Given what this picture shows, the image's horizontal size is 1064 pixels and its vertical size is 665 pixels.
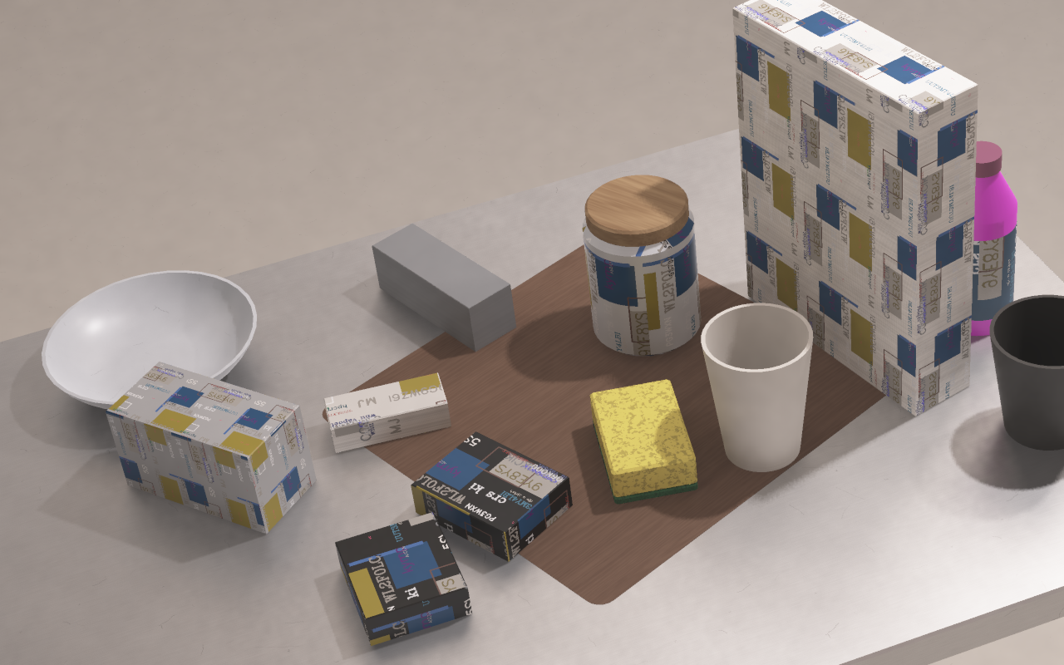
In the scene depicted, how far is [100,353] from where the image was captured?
1.707 metres

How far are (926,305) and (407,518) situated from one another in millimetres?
406

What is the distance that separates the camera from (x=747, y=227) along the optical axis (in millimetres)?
1640

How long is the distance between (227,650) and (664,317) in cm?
42.8

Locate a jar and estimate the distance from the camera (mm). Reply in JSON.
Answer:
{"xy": [642, 265], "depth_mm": 1577}

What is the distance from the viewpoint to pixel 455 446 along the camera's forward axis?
5.174 feet

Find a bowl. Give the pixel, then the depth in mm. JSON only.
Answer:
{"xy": [148, 333], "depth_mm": 1727}

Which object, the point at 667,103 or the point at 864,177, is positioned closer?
the point at 864,177

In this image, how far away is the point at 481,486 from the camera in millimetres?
1494

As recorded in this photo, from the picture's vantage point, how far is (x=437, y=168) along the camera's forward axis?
3.296m

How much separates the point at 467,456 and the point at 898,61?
41.8 centimetres

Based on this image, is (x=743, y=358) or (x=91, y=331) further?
(x=91, y=331)

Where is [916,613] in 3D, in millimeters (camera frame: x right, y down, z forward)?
(258, 188, 1392)

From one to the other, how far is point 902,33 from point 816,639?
88.40 inches

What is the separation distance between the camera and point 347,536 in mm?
1511

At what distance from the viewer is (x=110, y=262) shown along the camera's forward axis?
10.450 ft

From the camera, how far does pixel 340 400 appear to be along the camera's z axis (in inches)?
62.88

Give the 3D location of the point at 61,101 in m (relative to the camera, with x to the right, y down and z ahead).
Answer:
(-0.813, -0.399, 3.591)

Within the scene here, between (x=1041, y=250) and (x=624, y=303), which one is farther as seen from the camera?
(x=1041, y=250)
